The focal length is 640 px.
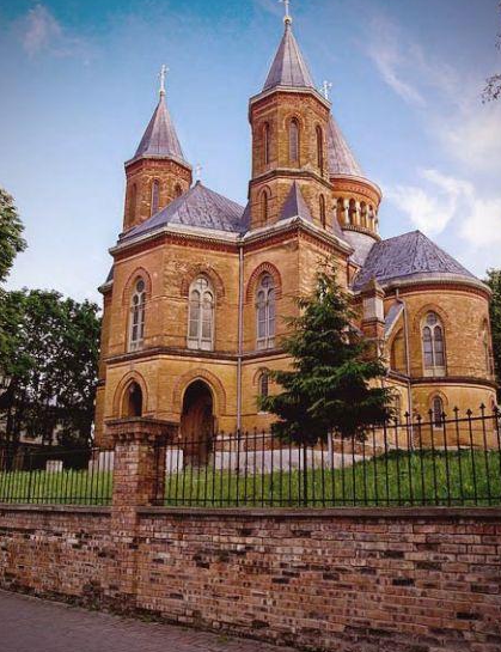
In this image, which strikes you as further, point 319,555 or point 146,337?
point 146,337

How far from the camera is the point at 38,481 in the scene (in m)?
12.6

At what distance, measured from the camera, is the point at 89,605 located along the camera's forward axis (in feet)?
32.1

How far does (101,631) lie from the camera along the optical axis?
27.1 ft

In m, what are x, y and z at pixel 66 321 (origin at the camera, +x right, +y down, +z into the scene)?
(-11.29, -0.30, 39.53)

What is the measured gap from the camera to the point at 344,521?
282 inches

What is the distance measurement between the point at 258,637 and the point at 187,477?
6.66 meters

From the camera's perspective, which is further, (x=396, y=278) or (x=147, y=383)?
(x=396, y=278)

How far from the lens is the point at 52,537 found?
35.3ft

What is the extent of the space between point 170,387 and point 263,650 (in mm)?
15780

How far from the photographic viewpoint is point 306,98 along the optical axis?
2648cm

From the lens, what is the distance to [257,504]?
31.6 ft

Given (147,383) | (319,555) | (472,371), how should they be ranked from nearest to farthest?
(319,555) < (147,383) < (472,371)

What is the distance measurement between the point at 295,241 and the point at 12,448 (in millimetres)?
23722

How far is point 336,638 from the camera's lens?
698 centimetres

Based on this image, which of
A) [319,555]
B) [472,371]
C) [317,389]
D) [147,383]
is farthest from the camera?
[472,371]

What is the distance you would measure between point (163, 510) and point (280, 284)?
49.7 feet

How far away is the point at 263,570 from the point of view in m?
7.76

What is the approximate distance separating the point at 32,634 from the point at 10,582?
3.85m

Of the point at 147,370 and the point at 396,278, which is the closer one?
the point at 147,370

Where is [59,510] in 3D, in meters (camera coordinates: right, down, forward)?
(-3.18, 3.06, 10.70)

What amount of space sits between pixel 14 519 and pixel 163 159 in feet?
76.8

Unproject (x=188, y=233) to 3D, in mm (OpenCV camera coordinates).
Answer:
(-2349, -3481, 24329)
